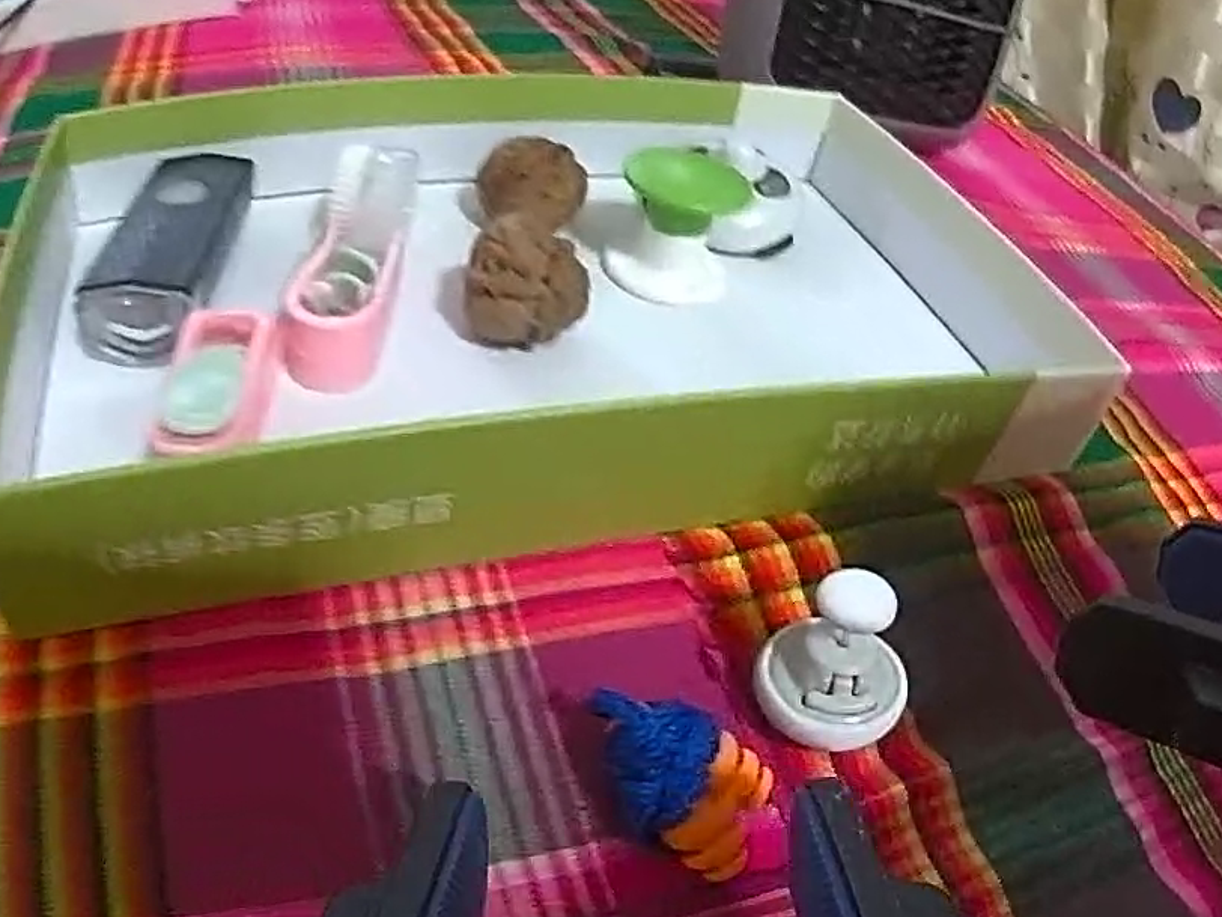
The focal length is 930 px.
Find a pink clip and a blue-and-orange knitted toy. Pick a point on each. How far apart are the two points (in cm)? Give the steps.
Pink clip: at (205, 330), depth ≈ 16.6 cm
Blue-and-orange knitted toy: at (691, 785), depth ≈ 13.1 cm
Difference in the image plane ≈ 12.2 cm
Depth difference = 16.6 - 13.1 = 3.5 cm
Total distance = √(difference in the image plane² + depth difference²) = √(12.2² + 3.5²) = 12.7 cm
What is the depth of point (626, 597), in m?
0.168
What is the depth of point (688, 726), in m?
0.135
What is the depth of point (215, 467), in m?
0.125
